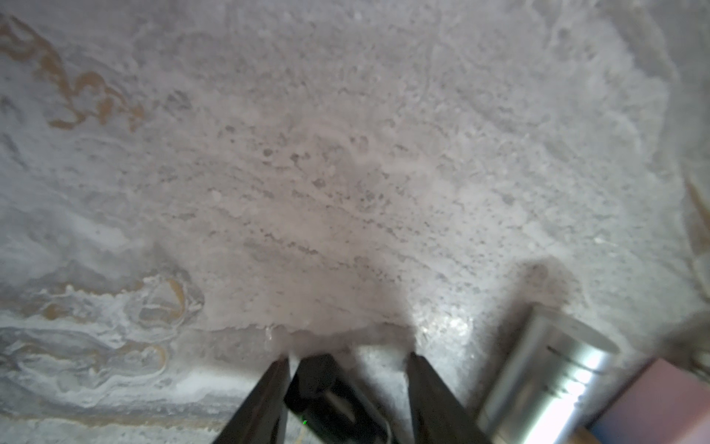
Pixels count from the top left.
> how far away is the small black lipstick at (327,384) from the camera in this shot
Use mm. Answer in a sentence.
The small black lipstick at (327,384) sits about 81 millimeters away.
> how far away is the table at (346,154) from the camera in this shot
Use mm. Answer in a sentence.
The table at (346,154) sits about 75 millimeters away.
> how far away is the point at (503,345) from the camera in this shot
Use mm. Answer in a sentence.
The point at (503,345) sits about 96 millimeters away.
